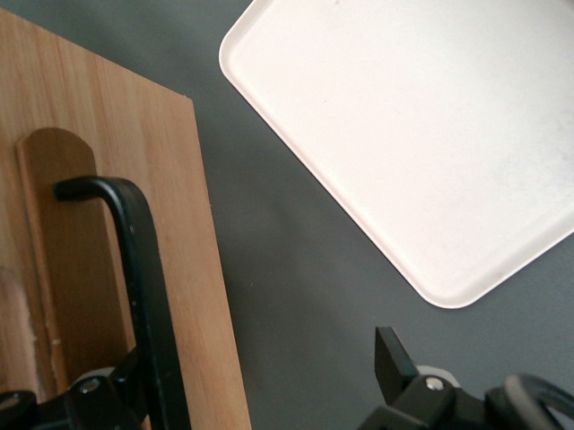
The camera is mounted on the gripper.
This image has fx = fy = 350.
camera-to-point 162,30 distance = 16.7 in
foreground pick, the handle at 143,269 vs point 184,256 = the handle at 143,269
camera depth of point 492,204 = 12.7 in
point 408,240 camera depth = 13.7 in
distance from camera to point 37,194 = 5.0 in
camera distance difference point 104,43 vs point 188,123 = 8.5 in
